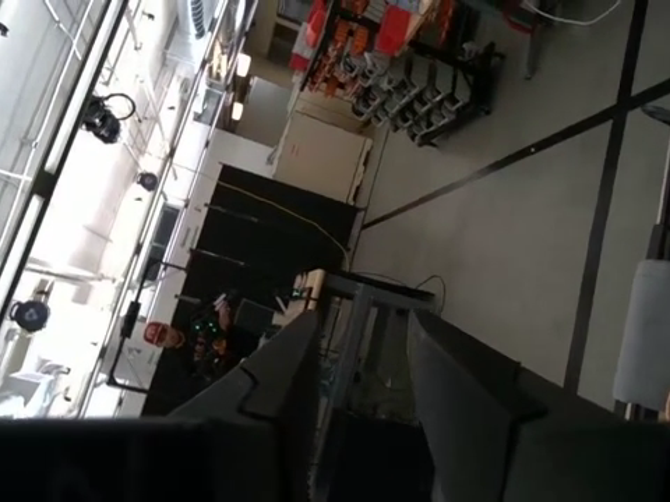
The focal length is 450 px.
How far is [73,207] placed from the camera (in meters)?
4.444

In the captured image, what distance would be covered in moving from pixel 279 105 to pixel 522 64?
3288mm

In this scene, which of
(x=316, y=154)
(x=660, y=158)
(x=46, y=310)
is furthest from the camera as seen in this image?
(x=316, y=154)

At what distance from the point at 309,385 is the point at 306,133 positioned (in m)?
5.703

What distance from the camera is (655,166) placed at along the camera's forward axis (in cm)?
178.2

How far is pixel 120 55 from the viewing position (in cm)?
482.9

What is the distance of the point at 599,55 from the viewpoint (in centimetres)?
233.3

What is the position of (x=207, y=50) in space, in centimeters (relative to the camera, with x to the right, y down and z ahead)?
(-159.3, -249.8, 561.9)

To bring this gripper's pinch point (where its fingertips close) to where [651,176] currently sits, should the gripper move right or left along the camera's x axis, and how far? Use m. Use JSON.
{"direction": "right", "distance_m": 1.249}

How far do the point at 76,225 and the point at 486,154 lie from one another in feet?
12.909

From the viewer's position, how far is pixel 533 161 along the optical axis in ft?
8.557

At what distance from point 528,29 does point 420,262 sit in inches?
70.24

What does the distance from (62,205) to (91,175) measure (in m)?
0.501

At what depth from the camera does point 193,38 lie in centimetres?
566.6

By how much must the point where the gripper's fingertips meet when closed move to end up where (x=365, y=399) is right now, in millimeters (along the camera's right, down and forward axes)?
(187, 951, 2831)

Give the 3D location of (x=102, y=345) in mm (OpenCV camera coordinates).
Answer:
(-2369, 961, 4558)

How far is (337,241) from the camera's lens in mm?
5234

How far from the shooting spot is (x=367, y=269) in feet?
16.150

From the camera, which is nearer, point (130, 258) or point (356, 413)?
point (356, 413)

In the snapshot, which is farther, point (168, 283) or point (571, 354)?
point (168, 283)

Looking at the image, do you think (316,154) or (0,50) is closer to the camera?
(0,50)

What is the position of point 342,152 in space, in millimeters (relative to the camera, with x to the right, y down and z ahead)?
(95, -1215, 5604)

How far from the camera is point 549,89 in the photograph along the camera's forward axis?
268.1cm

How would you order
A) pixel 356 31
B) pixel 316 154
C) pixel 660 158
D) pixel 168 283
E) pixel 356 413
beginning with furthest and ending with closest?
pixel 316 154 → pixel 168 283 → pixel 356 31 → pixel 356 413 → pixel 660 158

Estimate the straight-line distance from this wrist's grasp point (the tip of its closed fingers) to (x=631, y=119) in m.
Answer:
2.356

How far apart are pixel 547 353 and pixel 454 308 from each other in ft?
3.030

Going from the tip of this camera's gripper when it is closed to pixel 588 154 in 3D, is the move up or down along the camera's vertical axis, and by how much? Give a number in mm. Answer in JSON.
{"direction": "up", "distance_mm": 488}
